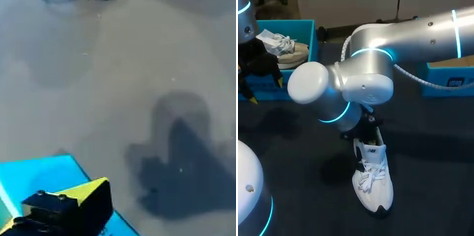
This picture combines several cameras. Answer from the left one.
[request] How far is the spot at 115,196 from where the picture was taken?
A: 10.7 cm B: 17.4 cm C: 28.4 cm
[reply] C
[request] Guess how far the spot at 181,115 is from the lens.
A: 14.3 cm B: 26.2 cm C: 48.0 cm D: 7.8 cm
[reply] B
[request] Estimate the camera's range to the spot at 126,130.
A: 28.3 cm B: 8.9 cm C: 15.9 cm D: 50.6 cm
[reply] A
[request] How far back is the spot at 5,25 relative to the spot at 159,140, as seen by the camera?
A: 10.6 cm B: 5.2 cm
[reply] A
[request] Estimate the true distance between the spot at 115,196 and the spot at 113,3.
A: 12.2 cm B: 57.7 cm C: 125.7 cm D: 26.5 cm
[reply] D
[request] What depth would a depth sensor at the camera report for the spot at 113,3?
A: 20.7 cm B: 30.3 cm
[reply] B
[request] So how far away from us is the spot at 97,8 in this picture?
A: 31.1 cm B: 12.2 cm C: 19.5 cm D: 49.5 cm
[reply] A
